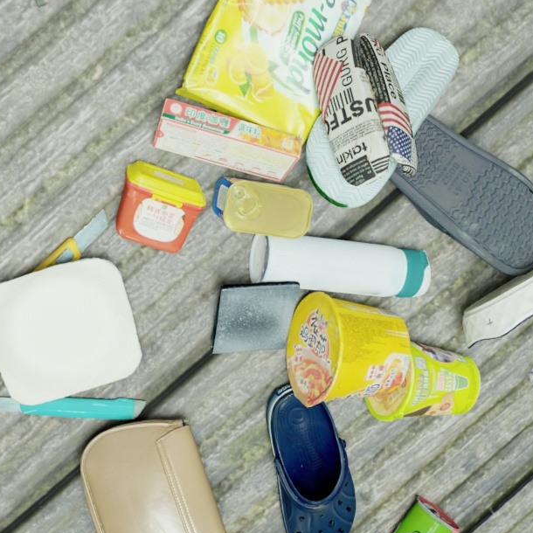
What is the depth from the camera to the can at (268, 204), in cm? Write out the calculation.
Edge pixels: (211, 201), (312, 215)
Physical span across the view ≈ 11.7 cm
Span in pixels = √((312 - 211)² + (215 - 201)²) = 102 px
Focal length ≈ 800 px
Depth = focal length · physical span / span in pixels = 800 · 11.7 / 102 = 91.8 cm
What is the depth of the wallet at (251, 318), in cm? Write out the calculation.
Edge pixels: (215, 318), (291, 318)
Physical span across the view ≈ 9.3 cm
Span in pixels = 291 - 215 = 76 px
Depth = focal length · physical span / span in pixels = 800 · 9.3 / 76 = 97.9 cm
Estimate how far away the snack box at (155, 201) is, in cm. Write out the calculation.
Edge pixels: (124, 180), (204, 208)
Physical span across the view ≈ 9.5 cm
Span in pixels = √((204 - 124)² + (208 - 180)²) = 85 px
Depth = focal length · physical span / span in pixels = 800 · 9.5 / 85 = 89.4 cm
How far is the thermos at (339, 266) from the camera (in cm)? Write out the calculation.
Edge pixels: (249, 257), (430, 275)
Physical span across the view ≈ 22.4 cm
Span in pixels = √((430 - 249)² + (275 - 257)²) = 182 px
Depth = focal length · physical span / span in pixels = 800 · 22.4 / 182 = 98.5 cm
